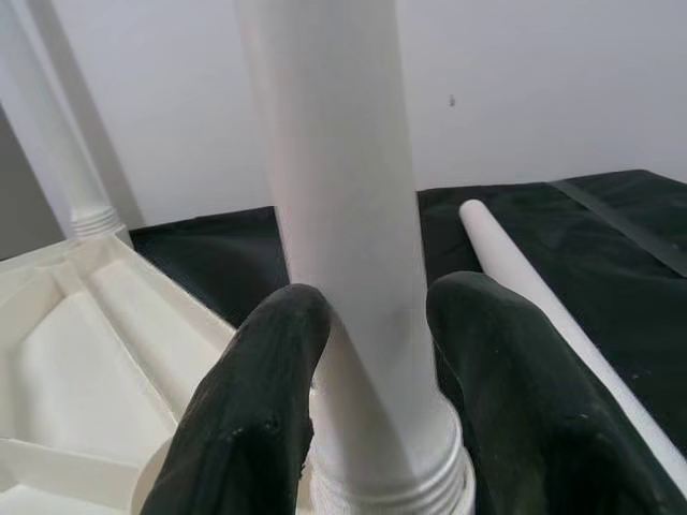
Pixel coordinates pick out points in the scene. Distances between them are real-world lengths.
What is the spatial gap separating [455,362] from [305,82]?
0.206ft

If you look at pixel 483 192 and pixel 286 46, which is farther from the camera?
pixel 483 192

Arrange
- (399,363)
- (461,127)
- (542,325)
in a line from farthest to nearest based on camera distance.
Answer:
(461,127) > (399,363) > (542,325)

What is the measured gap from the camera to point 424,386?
111 millimetres

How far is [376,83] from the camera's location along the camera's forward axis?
89 millimetres

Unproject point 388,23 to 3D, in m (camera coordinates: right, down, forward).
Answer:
(0.009, -0.047, 0.089)

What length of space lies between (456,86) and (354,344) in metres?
0.441

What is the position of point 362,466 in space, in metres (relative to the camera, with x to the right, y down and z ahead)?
(0.005, 0.055, 0.112)

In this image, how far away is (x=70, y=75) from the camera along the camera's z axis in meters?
0.530

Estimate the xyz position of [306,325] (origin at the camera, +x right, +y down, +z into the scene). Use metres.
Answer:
(-0.007, 0.014, 0.081)

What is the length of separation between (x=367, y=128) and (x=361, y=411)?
6.8 cm

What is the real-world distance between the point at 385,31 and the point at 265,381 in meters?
0.071

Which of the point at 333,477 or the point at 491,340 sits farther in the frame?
the point at 333,477

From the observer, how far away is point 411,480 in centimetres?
11.0

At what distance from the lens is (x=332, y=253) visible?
9.9 cm

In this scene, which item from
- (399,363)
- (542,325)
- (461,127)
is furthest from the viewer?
(461,127)

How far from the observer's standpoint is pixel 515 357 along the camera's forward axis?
0.064 meters

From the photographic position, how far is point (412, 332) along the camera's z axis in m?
0.105

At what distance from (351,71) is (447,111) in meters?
0.430

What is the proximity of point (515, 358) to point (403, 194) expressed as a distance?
0.047 metres

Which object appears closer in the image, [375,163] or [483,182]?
[375,163]

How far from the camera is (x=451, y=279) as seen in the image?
90mm

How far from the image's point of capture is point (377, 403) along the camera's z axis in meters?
0.107
